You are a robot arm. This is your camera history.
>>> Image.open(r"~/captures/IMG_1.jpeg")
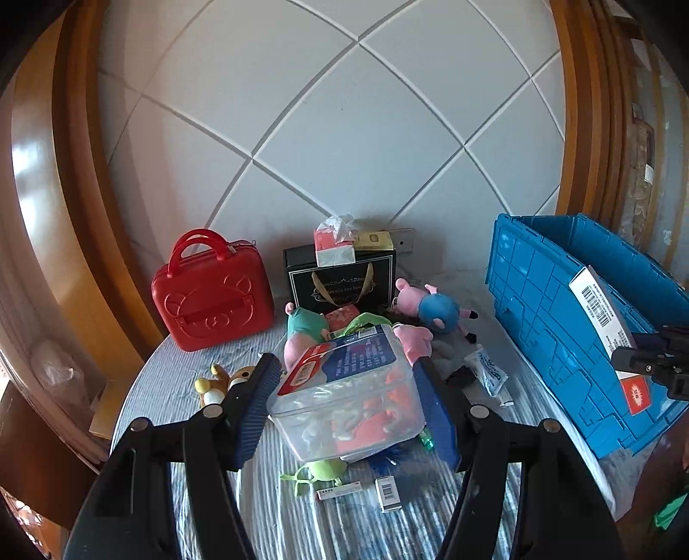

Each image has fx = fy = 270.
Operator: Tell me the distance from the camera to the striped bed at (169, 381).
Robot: 22.2 inches
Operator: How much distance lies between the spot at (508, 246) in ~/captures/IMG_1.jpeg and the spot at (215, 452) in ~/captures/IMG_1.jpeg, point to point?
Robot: 24.3 inches
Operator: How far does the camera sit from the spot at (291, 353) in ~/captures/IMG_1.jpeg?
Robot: 19.2 inches
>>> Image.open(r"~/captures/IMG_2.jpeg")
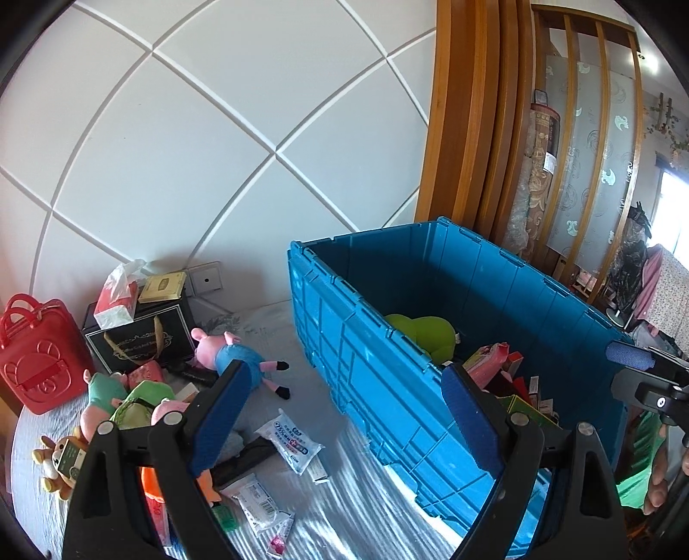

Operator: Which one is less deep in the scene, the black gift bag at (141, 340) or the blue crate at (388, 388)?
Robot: The blue crate
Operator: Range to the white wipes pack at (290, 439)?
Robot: 16.1 inches
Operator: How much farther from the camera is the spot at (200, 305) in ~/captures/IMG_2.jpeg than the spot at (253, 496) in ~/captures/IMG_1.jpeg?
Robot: 12.1 inches
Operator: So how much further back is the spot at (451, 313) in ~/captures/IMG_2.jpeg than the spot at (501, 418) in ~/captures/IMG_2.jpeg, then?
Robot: 22.5 inches
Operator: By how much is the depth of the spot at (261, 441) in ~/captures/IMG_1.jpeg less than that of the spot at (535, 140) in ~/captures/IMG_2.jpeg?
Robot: 15.1 inches
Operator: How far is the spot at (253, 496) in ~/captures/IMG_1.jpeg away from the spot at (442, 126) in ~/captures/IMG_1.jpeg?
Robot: 38.2 inches
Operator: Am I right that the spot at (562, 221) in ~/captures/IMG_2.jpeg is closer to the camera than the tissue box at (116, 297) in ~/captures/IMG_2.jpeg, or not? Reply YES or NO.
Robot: NO
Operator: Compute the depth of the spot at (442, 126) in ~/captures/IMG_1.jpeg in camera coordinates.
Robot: 23.6 inches
